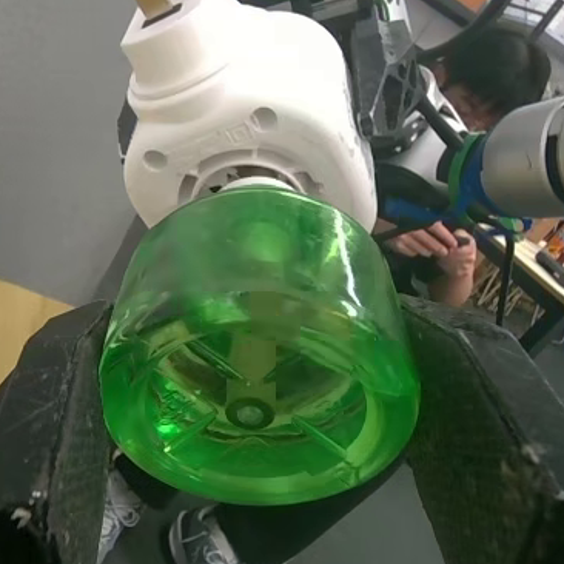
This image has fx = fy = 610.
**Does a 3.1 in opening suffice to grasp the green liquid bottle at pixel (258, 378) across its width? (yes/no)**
yes

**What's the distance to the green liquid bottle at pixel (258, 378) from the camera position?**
87 mm.

